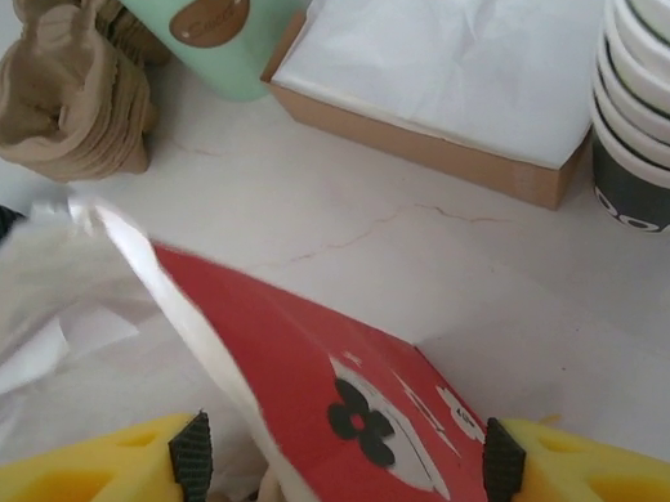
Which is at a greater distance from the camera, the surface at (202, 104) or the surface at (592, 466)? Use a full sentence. Looking at the surface at (202, 104) and the surface at (592, 466), the one further back is the surface at (202, 104).
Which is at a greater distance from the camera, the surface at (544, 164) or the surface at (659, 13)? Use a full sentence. Looking at the surface at (544, 164) and the surface at (659, 13), the one further back is the surface at (544, 164).
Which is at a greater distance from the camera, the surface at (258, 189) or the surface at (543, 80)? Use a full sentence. Looking at the surface at (258, 189) and the surface at (543, 80), the one further back is the surface at (258, 189).
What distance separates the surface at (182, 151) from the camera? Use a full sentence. The z-distance from the camera to the surface at (182, 151) is 43.0 cm.
